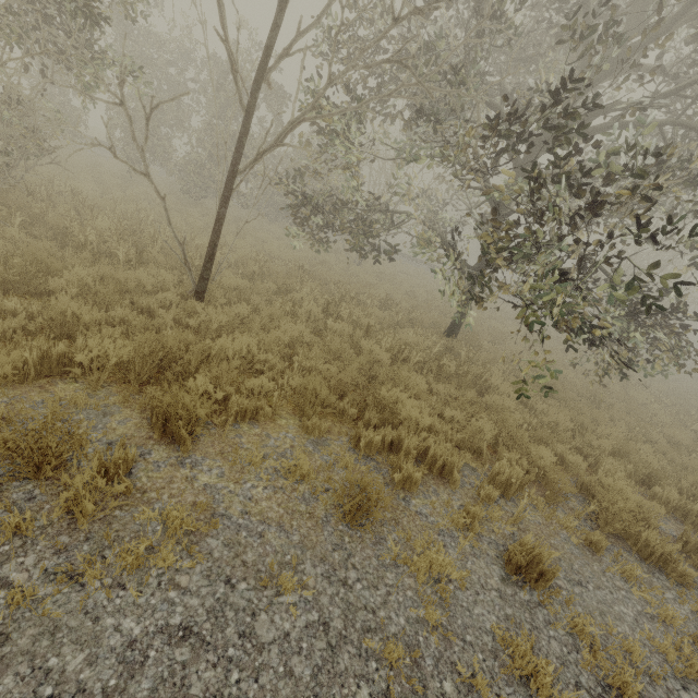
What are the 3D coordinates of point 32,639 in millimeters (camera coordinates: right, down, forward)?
(-1869, 1714, 2059)

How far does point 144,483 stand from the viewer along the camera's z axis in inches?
126

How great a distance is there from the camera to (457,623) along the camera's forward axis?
310cm

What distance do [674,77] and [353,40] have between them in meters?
6.87

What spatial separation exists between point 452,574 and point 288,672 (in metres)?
1.85

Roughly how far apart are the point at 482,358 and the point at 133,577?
920cm

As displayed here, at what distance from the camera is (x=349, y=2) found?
22.5 feet

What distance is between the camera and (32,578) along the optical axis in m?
2.31

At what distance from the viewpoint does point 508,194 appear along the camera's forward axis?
220 inches

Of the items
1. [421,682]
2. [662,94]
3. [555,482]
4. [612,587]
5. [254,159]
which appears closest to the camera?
[421,682]

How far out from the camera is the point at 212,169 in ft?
48.5

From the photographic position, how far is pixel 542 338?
5.23 metres

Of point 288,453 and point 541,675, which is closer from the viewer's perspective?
point 541,675

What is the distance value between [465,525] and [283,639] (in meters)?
2.47

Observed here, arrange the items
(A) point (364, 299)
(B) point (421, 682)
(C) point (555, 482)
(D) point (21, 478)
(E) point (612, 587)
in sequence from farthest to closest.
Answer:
(A) point (364, 299) > (C) point (555, 482) > (E) point (612, 587) > (D) point (21, 478) > (B) point (421, 682)

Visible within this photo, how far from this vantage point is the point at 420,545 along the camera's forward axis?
3.71 m

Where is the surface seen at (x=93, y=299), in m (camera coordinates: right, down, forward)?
(-3.93, -0.76, 5.36)

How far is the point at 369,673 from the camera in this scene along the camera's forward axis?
8.27 ft

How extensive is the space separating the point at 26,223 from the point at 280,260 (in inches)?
263

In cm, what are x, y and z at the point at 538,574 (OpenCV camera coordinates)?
(203, 241, 374)

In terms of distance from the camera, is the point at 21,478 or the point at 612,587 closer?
the point at 21,478

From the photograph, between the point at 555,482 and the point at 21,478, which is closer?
the point at 21,478
